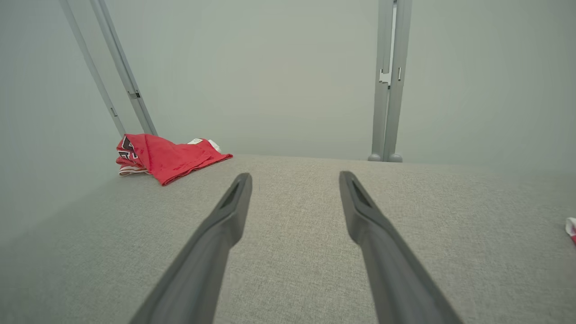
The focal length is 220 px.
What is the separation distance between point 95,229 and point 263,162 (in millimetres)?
317

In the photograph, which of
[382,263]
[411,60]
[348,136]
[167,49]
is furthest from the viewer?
[167,49]

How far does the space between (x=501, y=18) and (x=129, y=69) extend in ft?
4.089

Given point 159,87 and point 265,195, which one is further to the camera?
point 159,87

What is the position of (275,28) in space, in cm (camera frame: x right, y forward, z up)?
(-3.6, 65.7, 40.0)

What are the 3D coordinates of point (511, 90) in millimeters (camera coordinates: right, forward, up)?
(570, 537, 181)

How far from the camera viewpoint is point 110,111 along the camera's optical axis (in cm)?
86.6

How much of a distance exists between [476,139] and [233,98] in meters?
0.785

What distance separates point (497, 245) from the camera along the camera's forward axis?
235 millimetres

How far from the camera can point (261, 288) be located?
0.230 meters

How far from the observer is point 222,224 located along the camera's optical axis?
0.080m

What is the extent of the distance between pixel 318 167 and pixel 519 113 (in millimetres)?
572

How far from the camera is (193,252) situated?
0.223ft

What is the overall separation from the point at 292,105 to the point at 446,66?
44.4 cm

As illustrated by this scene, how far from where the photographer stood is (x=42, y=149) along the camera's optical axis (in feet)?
2.157

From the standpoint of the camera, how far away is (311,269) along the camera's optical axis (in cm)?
23.9

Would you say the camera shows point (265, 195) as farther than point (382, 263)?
Yes

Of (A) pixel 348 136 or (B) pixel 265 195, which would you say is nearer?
(B) pixel 265 195

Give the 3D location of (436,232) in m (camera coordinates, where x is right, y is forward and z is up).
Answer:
(0.179, 0.261, -0.085)

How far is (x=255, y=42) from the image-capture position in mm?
696

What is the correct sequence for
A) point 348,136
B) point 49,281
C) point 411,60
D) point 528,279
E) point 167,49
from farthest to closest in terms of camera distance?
1. point 167,49
2. point 348,136
3. point 411,60
4. point 49,281
5. point 528,279

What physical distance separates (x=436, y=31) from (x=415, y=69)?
0.097 metres

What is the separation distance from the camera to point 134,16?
0.792 metres
